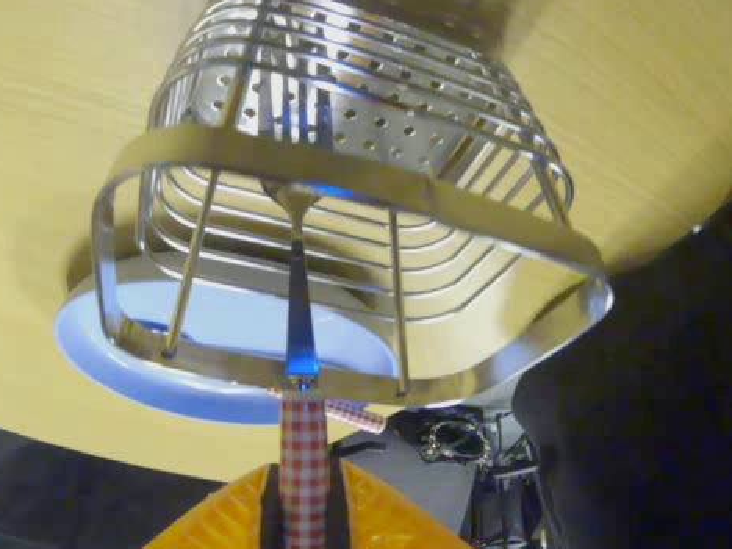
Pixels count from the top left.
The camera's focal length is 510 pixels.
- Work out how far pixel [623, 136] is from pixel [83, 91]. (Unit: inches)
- approx. 8.7 in
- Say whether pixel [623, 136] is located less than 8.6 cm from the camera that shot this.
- no
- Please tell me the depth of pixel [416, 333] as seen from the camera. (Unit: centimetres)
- approx. 32.0 cm
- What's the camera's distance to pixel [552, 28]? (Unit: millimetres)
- approx. 154 mm
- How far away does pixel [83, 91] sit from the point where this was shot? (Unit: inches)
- approx. 6.4 in
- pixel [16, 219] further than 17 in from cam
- no
